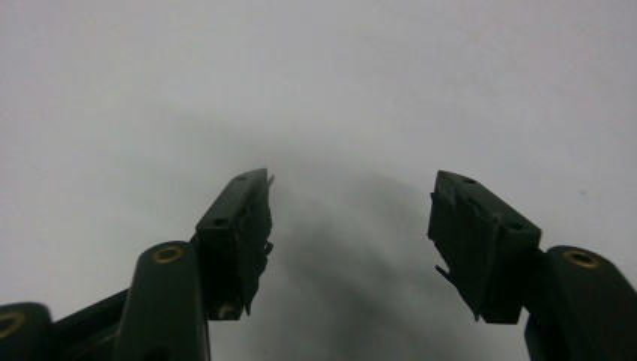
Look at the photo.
Q: From the camera, how far is the spot at pixel (x=335, y=223)?
A) 92.9 cm B) 13.5 cm C) 48.8 cm D) 25.6 cm
A: B
Q: How much depth separates the spot at pixel (x=601, y=303) from the spot at pixel (x=83, y=244)?
A) 4.3 cm B) 6.8 cm
A: B
Q: Distance, the spot at pixel (x=601, y=205) to the spot at pixel (x=30, y=65)?
A) 18.4 cm B) 28.2 cm C) 7.9 cm D) 12.0 cm
A: B
Q: What depth would a depth sensor at the camera report for the spot at pixel (x=403, y=280)?
A) 8.8 cm B) 12.7 cm
A: B
Q: depth from camera for the spot at pixel (x=601, y=205)
A) 30.3 cm B) 15.5 cm
A: B
Q: From the camera, how far is the spot at pixel (x=30, y=65)?
A) 15.6 cm B) 5.3 cm C) 7.6 cm D) 10.9 cm
A: A
Q: In three-dimensional space, how far apart are the spot at pixel (x=403, y=280) and the spot at pixel (x=281, y=137)?
A) 8.1 cm B) 3.8 cm C) 17.4 cm D) 37.2 cm
A: A
Q: Does the gap between the lens and the spot at pixel (x=281, y=137) exceed 20 cm?
A) Yes B) No
A: B
